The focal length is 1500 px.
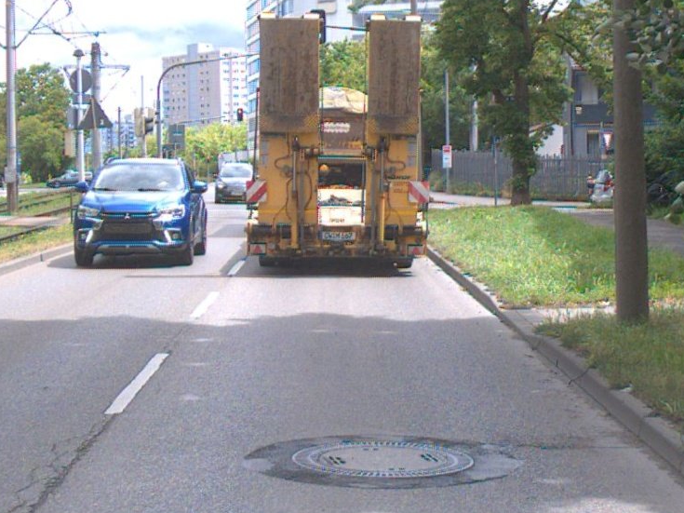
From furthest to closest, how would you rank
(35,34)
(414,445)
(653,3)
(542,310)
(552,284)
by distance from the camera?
(35,34), (552,284), (542,310), (653,3), (414,445)

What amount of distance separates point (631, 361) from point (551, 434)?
60.9 inches

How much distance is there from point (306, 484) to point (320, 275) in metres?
13.7

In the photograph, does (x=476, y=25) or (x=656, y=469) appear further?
(x=476, y=25)

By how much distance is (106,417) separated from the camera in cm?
924

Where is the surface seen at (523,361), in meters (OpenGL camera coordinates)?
(1.41, -0.78, -11.75)

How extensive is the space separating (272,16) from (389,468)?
1333 cm

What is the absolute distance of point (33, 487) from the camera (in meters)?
7.35

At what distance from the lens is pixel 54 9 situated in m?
51.0

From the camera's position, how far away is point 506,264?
60.2ft

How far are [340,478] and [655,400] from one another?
2.41 metres

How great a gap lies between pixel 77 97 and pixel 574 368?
27822 millimetres

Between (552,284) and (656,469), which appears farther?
(552,284)

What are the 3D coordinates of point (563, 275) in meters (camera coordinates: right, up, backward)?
(2.58, -0.20, -17.53)

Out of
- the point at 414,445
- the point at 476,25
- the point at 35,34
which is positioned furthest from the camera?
the point at 35,34

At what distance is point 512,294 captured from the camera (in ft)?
52.7

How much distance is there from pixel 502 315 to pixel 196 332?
11.3 ft

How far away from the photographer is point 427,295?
1800 cm

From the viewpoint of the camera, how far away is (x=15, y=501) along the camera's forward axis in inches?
275

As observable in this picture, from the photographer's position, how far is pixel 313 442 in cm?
840

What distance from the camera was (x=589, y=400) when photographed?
9.90 metres

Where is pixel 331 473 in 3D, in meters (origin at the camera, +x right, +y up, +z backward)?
(-0.05, -1.02, -7.51)

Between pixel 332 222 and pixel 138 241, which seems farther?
pixel 138 241
